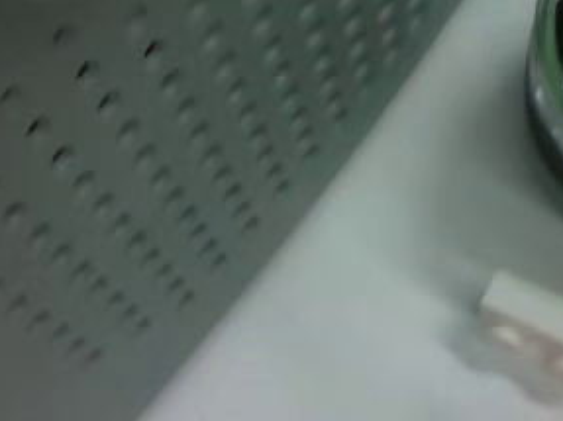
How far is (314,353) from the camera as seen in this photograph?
283mm

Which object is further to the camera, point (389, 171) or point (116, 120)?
point (389, 171)

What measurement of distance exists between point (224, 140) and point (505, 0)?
12.2cm

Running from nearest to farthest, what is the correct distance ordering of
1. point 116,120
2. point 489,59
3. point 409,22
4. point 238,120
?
point 116,120, point 238,120, point 409,22, point 489,59

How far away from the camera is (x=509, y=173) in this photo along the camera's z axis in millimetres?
291

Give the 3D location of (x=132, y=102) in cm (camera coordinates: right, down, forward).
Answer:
(-2.2, -1.6, 18.0)

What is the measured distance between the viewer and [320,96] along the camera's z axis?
24.1 cm

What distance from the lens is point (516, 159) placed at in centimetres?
29.2

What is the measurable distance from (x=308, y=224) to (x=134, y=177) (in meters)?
0.104

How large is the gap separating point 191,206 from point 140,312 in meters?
0.025

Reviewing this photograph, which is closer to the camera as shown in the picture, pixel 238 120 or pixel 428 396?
pixel 238 120

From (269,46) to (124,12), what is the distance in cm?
4.9

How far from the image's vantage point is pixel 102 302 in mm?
215

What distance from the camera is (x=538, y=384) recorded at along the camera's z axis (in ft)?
0.895

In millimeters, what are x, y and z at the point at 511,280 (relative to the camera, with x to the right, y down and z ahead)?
(51, 16, 265)

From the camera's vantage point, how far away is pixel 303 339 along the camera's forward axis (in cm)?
28.5

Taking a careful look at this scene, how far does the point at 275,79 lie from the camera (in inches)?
8.57

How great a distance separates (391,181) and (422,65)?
3.3 centimetres

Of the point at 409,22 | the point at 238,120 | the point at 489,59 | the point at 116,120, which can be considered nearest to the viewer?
the point at 116,120

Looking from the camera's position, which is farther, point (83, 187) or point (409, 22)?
point (409, 22)

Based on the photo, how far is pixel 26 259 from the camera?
0.598ft

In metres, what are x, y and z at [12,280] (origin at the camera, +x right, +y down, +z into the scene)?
(-0.040, 0.011, 0.183)

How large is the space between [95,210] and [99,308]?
30mm
